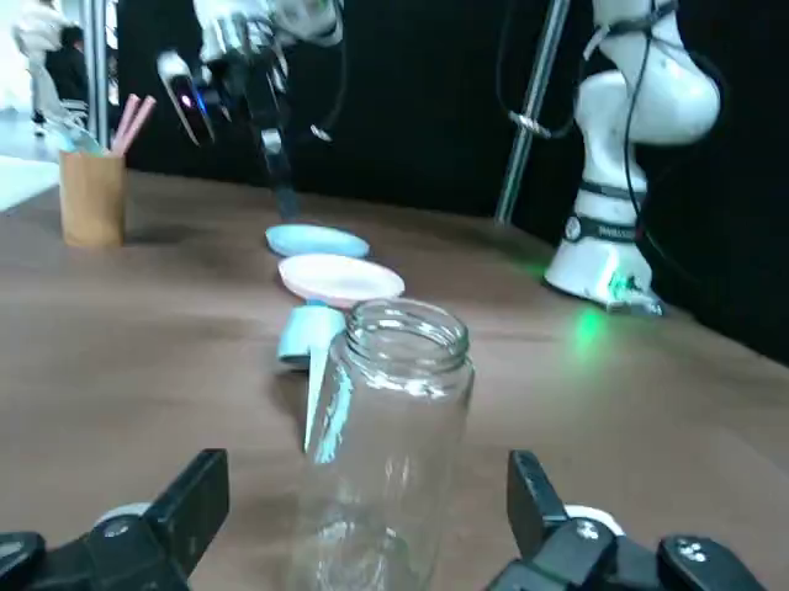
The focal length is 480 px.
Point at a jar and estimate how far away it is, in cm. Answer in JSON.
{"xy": [398, 378], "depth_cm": 20.3}
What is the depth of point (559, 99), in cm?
131.4
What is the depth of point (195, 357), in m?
0.46
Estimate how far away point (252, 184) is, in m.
1.28
